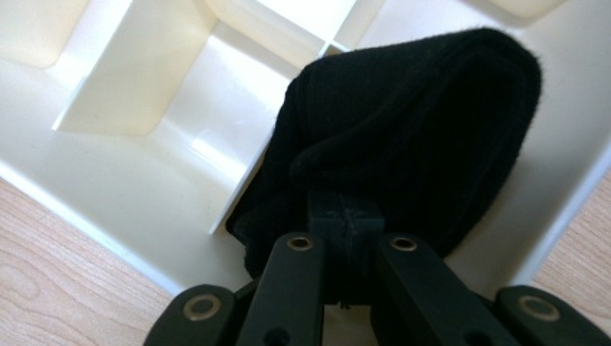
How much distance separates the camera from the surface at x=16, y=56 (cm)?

12.6

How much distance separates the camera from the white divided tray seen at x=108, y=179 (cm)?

8.5

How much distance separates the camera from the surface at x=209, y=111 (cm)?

13.7

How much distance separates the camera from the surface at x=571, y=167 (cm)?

6.0

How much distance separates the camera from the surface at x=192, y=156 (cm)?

13.7

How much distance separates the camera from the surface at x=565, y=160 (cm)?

6.3

